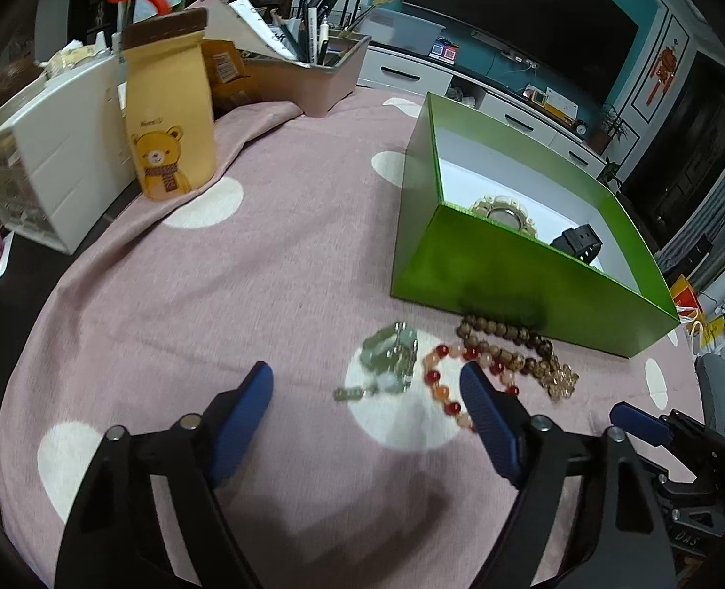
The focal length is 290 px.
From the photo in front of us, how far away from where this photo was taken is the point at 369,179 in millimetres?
237

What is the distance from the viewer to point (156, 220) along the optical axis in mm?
156

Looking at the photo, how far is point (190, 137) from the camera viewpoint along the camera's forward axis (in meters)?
0.15

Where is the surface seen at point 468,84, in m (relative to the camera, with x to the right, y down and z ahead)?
(0.675, -1.329, 1.383)

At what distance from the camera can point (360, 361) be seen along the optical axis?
14.6cm

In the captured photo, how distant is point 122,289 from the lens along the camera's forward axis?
129 mm

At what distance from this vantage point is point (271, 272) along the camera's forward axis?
16.3cm

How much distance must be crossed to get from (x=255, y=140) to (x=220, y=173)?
6.5cm

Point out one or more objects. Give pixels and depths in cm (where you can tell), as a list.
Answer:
- yellow bear pouch (169, 126): 13.3 cm
- green box (506, 276): 14.1 cm
- brown bead bracelet (506, 336)

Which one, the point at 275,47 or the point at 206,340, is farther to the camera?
the point at 275,47

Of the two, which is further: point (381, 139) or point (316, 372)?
point (381, 139)

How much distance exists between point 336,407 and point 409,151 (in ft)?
0.77

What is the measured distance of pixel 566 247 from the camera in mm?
172

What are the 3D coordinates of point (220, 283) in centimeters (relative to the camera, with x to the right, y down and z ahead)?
(-8.0, -0.6, 15.0)

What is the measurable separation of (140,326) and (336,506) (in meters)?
0.14

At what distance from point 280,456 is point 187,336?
0.248 ft

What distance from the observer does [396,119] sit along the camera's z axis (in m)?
0.34

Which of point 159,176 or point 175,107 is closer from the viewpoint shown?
point 175,107
